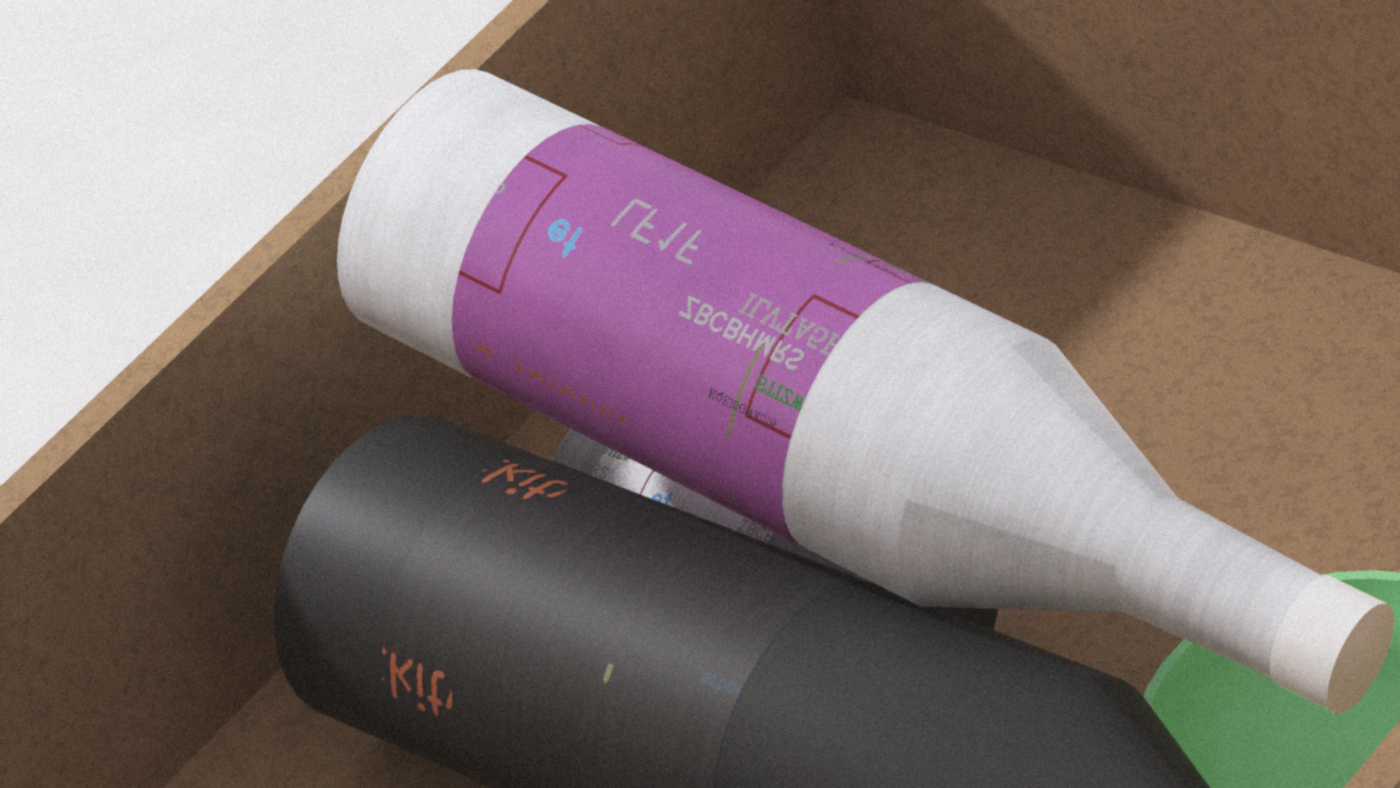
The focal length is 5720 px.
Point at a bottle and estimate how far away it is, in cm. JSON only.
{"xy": [805, 384], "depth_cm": 145.3}
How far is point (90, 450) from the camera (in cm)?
154.1
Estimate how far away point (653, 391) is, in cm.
147.7
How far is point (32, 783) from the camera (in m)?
1.561
